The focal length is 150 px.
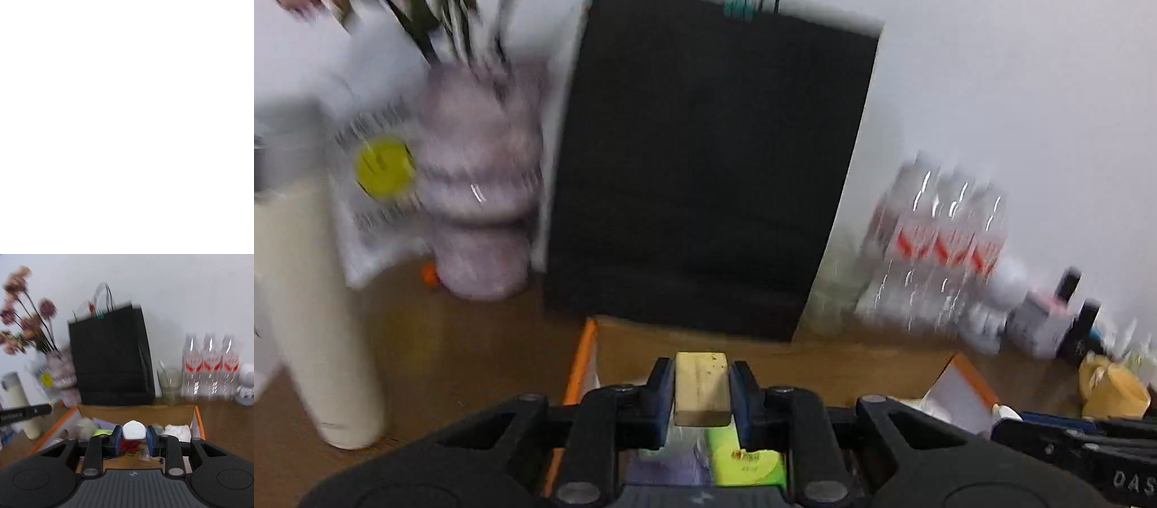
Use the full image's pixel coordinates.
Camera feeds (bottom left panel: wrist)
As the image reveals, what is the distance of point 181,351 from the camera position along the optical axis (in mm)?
456

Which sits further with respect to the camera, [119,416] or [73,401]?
[73,401]

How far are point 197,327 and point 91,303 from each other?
36.2 cm

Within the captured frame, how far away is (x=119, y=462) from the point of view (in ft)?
0.89

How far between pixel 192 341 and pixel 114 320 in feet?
0.79

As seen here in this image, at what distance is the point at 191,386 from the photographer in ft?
1.47

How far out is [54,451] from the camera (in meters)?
0.07

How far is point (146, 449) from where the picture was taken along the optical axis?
0.945 ft

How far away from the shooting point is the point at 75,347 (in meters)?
0.46

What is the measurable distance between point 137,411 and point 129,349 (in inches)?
6.64

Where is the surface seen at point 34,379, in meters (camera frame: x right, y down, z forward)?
(-0.465, -0.016, 0.624)

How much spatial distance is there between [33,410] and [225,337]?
508 mm

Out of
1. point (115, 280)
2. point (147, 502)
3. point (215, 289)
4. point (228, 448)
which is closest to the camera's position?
point (147, 502)

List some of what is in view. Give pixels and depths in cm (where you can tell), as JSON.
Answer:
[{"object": "pale ball", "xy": [86, 426], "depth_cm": 33.5}, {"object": "glass", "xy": [169, 387]}, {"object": "black paper bag", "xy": [110, 357], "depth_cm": 43.1}, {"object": "small white rounded case", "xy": [134, 430], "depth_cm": 13.7}, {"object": "white crumpled bag", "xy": [177, 431], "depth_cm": 29.1}, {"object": "small white figurine", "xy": [248, 383], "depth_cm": 34.3}]

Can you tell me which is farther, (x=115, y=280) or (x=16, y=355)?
(x=16, y=355)

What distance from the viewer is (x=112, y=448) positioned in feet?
0.28

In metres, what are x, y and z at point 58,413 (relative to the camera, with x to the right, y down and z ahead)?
(-0.281, 0.126, 0.538)

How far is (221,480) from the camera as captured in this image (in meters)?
0.04
